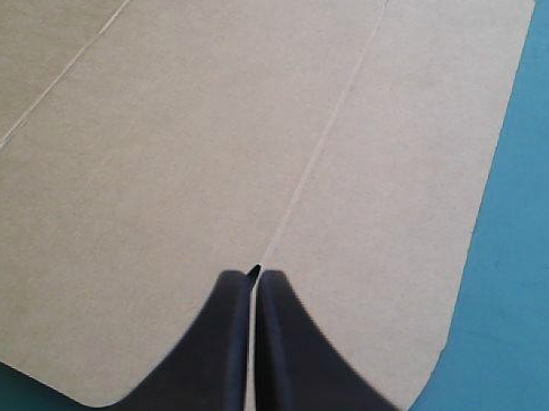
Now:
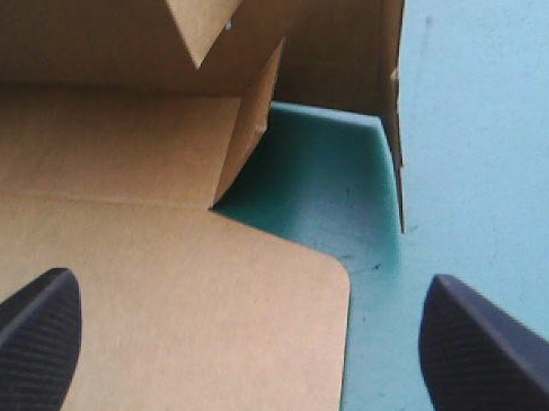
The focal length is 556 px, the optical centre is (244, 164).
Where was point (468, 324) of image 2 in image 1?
on the gripper
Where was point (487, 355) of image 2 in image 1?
on the gripper
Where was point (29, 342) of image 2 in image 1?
on the gripper
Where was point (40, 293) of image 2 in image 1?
on the gripper
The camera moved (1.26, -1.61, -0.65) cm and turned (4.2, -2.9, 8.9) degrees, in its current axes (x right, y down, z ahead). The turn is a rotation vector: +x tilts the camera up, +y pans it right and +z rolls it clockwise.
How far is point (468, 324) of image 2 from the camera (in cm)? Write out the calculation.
Match in image 1: it moves with the camera, so can't triangulate
Depth by eye ≈ 10.0 cm
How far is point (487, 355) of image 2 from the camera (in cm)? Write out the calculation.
Match in image 1: it moves with the camera, so can't triangulate
Depth by eye ≈ 9.3 cm
